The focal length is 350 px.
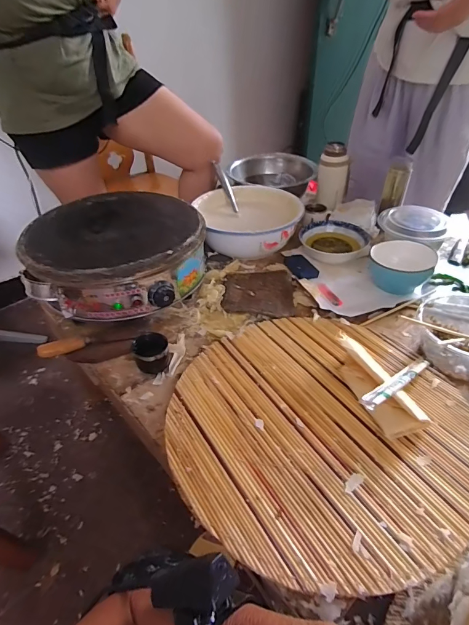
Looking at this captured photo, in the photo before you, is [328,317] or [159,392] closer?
[159,392]

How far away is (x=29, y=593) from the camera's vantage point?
2.510 feet

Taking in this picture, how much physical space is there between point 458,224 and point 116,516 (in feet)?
5.209

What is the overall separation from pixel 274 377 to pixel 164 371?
7.73 inches

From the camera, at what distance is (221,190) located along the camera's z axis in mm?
1027

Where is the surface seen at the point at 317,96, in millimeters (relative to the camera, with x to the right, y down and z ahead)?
(435, -1129, 1897)

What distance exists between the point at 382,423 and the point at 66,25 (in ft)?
3.457

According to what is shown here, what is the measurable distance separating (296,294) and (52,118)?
0.781 metres

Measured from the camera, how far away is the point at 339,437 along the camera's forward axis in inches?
19.67

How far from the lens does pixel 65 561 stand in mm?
818

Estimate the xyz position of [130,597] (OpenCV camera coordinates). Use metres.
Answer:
(-0.095, 0.261, 0.308)

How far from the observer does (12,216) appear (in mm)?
1538

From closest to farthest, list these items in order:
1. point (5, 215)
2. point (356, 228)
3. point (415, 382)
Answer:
point (415, 382) → point (356, 228) → point (5, 215)

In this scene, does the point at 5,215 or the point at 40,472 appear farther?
the point at 5,215

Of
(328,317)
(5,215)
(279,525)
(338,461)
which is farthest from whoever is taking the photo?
(5,215)

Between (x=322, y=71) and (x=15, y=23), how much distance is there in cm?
150.0

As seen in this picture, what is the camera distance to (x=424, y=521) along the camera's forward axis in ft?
1.332

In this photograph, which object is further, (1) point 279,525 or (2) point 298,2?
(2) point 298,2

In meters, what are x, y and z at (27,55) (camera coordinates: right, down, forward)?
(-0.463, -0.572, 0.815)

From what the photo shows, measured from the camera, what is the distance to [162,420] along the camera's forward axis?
54.1cm

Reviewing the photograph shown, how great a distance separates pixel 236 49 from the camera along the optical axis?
2065 mm

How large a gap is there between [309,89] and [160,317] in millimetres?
1783

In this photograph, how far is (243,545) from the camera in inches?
15.65
